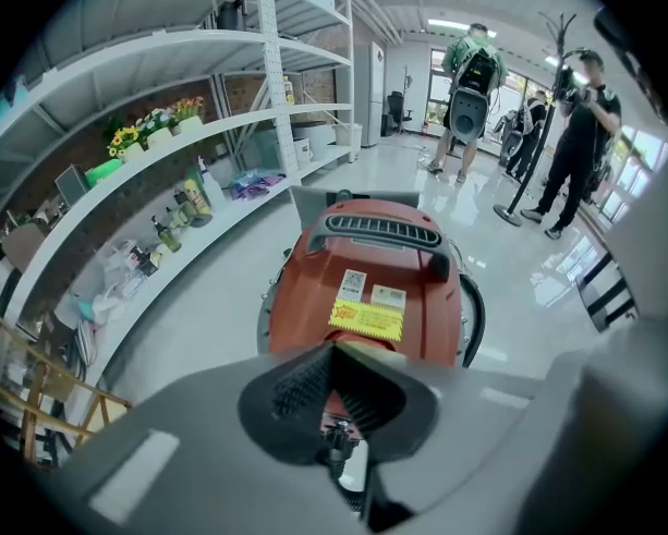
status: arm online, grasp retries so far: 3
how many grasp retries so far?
3 retries
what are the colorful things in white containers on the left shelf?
They are potted flowers.
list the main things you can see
I can see a red machine with a handle, white shelves with bottles and flowers, a coat stand, a wooden chair, a fridge and a few people.
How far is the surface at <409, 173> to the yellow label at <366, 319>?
Somewhere around 176.9 centimeters.
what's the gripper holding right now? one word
Nothing
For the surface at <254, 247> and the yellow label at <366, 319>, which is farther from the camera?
The surface at <254, 247>.
